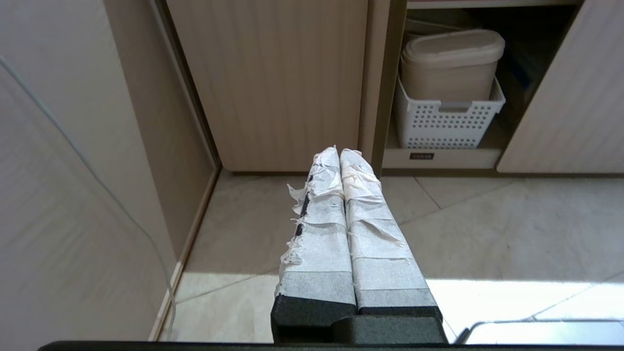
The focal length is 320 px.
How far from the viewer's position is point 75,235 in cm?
47.7

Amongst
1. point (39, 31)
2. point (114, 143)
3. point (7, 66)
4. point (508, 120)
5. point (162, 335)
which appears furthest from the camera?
point (508, 120)

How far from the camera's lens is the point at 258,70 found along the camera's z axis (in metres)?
0.755

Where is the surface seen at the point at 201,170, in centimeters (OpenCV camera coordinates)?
(-33.8, -2.6, 95.4)

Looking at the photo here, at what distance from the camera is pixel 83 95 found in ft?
1.606

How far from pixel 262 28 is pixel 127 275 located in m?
0.576

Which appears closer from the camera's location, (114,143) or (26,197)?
(26,197)

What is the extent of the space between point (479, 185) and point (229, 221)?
0.775m

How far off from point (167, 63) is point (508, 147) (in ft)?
3.039

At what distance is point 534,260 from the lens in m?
0.799

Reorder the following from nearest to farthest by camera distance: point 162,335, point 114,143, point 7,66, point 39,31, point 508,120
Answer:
point 7,66
point 39,31
point 114,143
point 162,335
point 508,120

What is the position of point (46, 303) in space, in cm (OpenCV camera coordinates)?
(-36.7, 17.0, 42.7)

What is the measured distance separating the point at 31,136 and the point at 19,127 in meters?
0.018

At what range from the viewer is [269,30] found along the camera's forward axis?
2.243ft

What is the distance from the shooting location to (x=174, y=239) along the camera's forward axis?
0.790m

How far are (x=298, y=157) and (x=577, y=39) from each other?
711mm

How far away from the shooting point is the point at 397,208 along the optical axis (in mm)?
938

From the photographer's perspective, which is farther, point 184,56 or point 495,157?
point 495,157

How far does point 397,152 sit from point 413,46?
11.61 inches

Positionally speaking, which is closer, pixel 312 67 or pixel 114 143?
pixel 114 143

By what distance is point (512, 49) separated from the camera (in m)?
0.977

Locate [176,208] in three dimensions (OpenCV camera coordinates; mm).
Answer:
(-347, 75, 800)

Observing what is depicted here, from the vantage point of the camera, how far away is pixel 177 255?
0.808 meters
